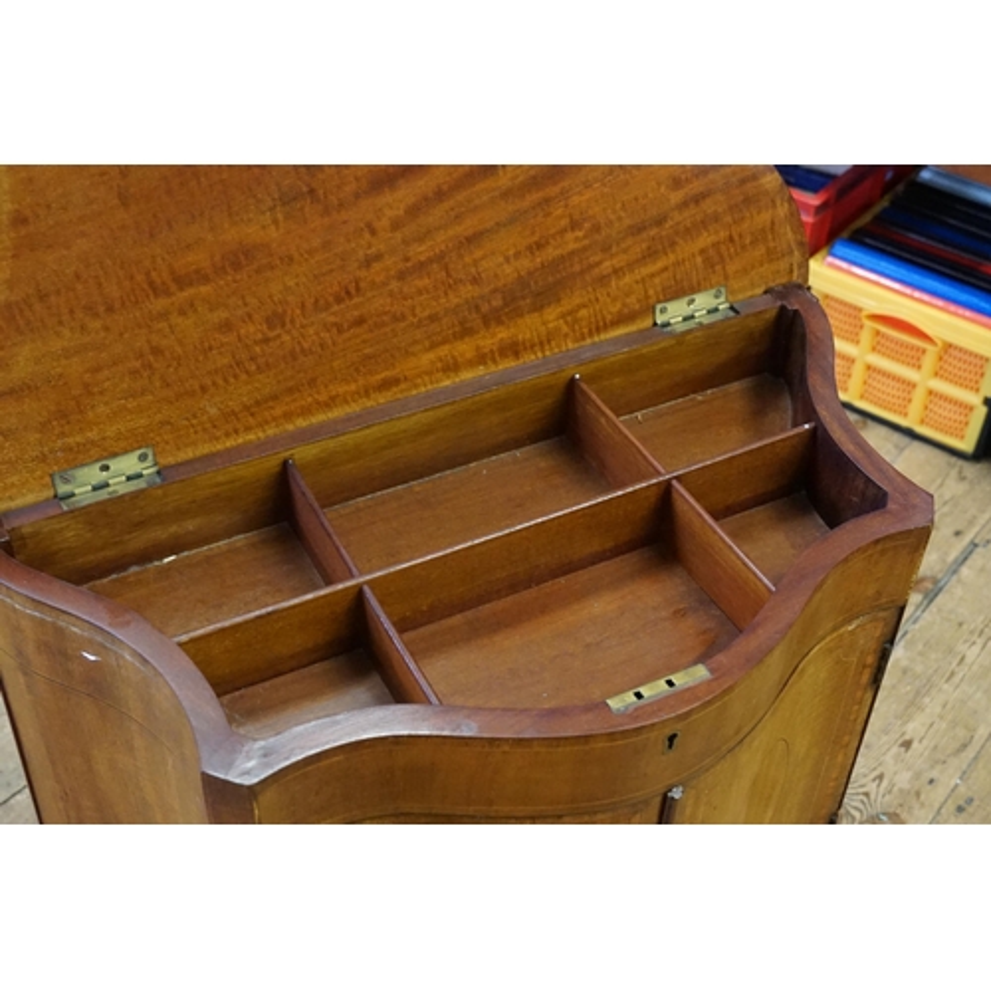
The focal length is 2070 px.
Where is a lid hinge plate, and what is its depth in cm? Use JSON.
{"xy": [106, 478], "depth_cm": 101.2}
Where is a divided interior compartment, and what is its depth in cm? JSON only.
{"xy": [492, 478], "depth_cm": 109.6}
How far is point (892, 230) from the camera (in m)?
1.567
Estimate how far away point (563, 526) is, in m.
1.026
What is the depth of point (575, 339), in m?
1.104
